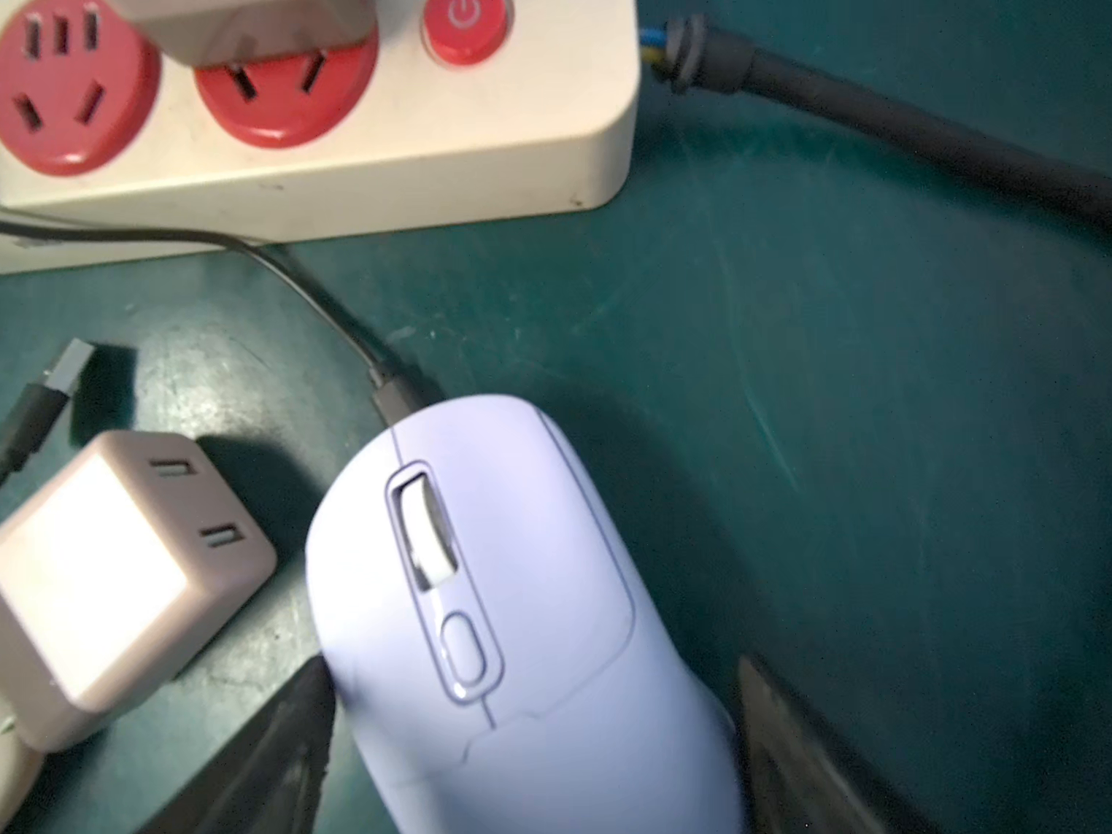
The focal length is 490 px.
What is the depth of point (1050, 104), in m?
0.111
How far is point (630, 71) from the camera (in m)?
0.091
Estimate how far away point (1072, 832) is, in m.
0.099
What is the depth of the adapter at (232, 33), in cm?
8.6
